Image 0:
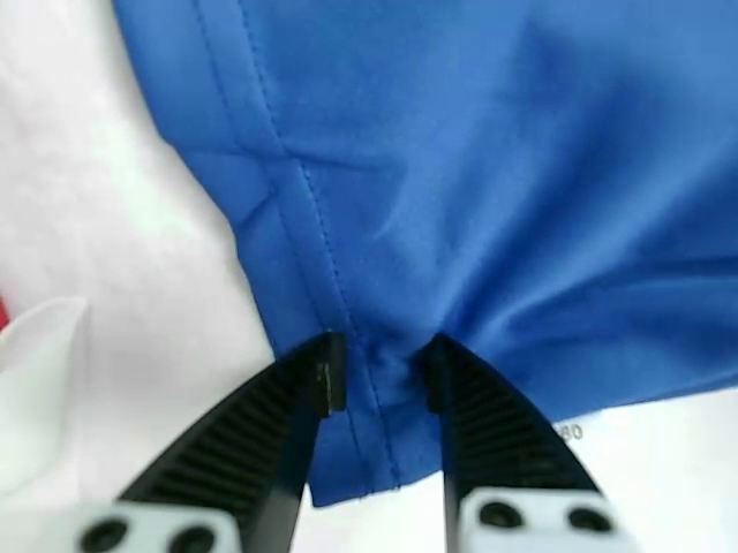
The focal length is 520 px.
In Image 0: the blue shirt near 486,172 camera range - 5 in
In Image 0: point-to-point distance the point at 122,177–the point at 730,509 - 7 in
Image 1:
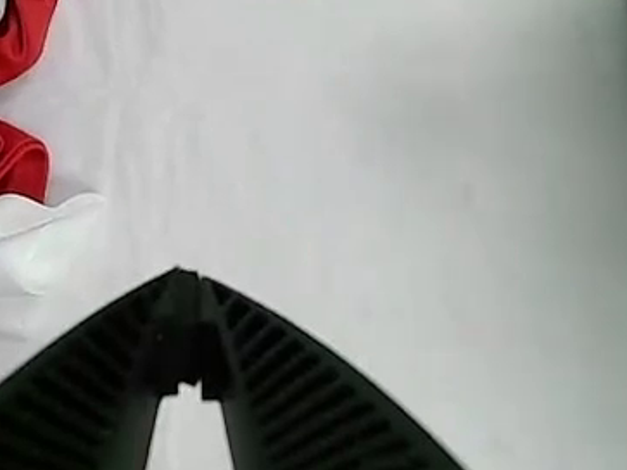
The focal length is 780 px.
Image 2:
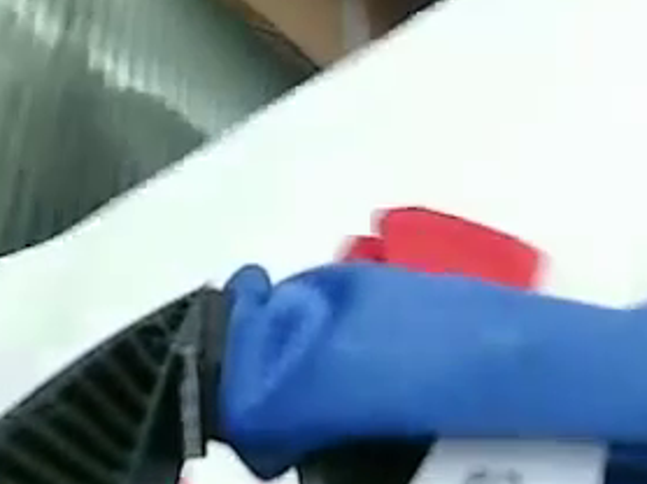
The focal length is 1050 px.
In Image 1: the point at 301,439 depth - 4 in
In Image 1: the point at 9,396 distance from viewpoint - 4 in
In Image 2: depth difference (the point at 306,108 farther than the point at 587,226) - 6 in
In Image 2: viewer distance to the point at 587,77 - 18 in
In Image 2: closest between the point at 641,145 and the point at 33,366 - The point at 641,145
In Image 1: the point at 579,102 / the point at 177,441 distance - 7 in
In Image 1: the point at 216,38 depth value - 11 in
